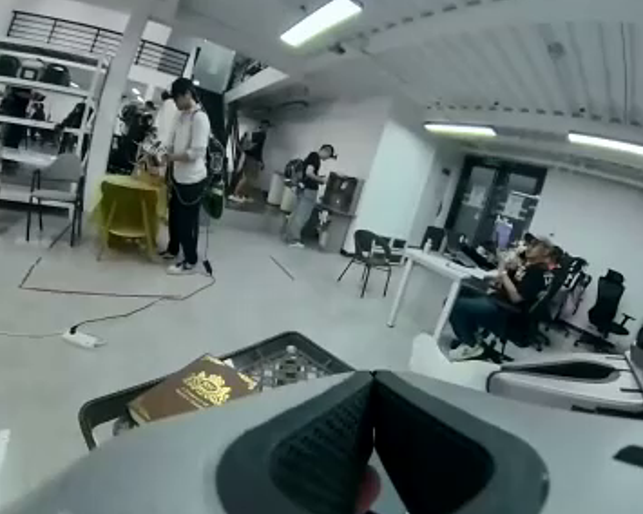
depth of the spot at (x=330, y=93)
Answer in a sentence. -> The camera is 4.61m from the spot at (x=330, y=93).
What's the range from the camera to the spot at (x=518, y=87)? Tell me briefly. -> 2.35m from the camera.
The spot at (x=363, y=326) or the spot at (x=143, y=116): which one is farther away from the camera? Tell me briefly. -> Probably the spot at (x=143, y=116).
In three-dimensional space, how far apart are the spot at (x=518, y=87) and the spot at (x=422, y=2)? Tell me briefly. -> Estimated: 1.62m.
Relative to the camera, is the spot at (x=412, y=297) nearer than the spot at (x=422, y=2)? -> No
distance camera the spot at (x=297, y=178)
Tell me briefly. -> Approximately 3.98m.
